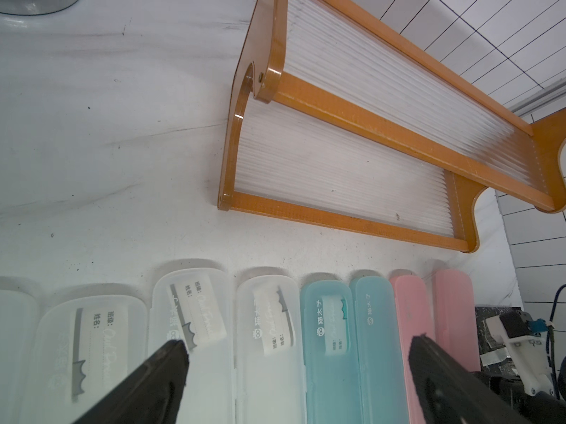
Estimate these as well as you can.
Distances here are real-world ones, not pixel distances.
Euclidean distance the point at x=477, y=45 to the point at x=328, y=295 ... 60.7 centimetres
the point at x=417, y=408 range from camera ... 33.4 centimetres
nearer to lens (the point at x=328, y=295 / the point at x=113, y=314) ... the point at x=113, y=314
